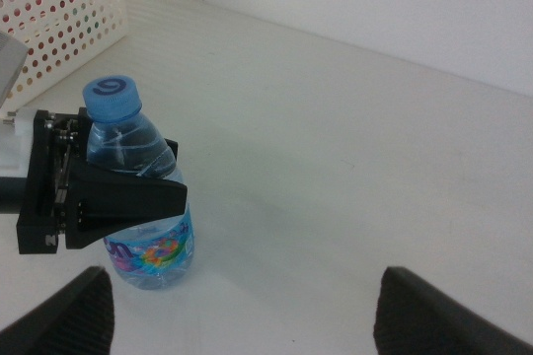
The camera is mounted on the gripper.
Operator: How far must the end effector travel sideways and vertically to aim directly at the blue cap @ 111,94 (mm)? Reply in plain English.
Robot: The lateral and vertical move bringing the gripper in line with the blue cap @ 111,94 is 69 mm left and 28 mm up.
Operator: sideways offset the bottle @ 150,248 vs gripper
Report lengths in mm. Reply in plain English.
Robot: With respect to the gripper tips, the lateral displacement of the bottle @ 150,248 is 58 mm left.
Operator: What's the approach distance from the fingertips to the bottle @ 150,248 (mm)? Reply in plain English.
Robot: Only counting the approach direction, the bottle @ 150,248 is forward of the fingertip plane by 178 mm.
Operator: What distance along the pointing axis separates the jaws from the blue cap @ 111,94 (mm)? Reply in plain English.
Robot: Moving straight along its axis, the tool tip reaches the level of the blue cap @ 111,94 after 149 mm.
